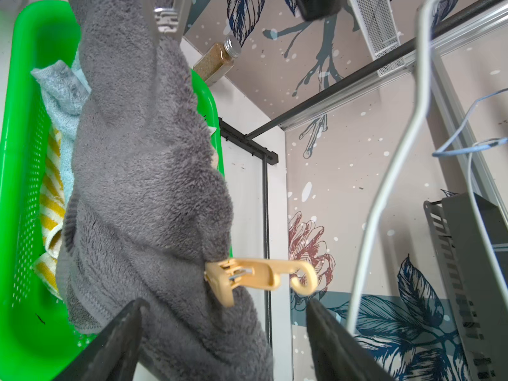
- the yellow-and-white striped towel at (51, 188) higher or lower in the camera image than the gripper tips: higher
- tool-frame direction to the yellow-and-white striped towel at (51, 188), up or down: down
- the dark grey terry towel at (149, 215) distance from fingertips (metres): 0.066
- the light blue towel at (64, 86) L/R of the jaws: left
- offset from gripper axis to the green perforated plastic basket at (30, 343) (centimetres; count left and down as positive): (+16.6, +10.3)
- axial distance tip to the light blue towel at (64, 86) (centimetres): 16.6
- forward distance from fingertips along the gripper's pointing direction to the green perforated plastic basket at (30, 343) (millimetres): 43
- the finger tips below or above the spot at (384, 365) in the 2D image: above
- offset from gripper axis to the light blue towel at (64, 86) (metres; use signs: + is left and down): (+0.160, -0.078)
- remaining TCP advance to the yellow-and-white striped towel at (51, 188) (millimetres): 166
